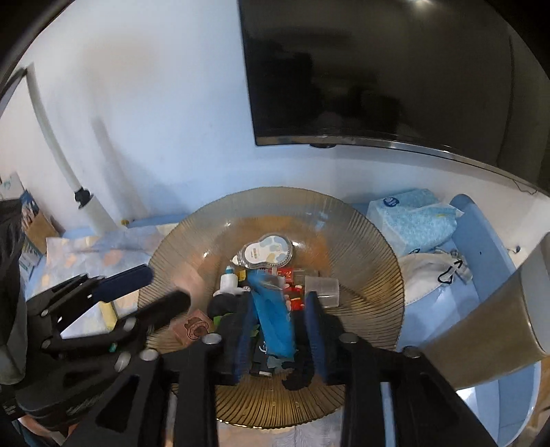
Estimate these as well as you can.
Point (213, 311) is at a depth of 8 inches.
For point (310, 256) versus point (322, 356), closer to the camera is point (322, 356).
Going straight from point (322, 122) to point (225, 261) covers 8 inches.
The depth of point (225, 261) is 11 inches.
From the lens, point (322, 122) is about 6 inches away.
As the crow flies, point (213, 377) to point (310, 256) is 9 inches.
Point (325, 332) is at a depth of 3 inches.
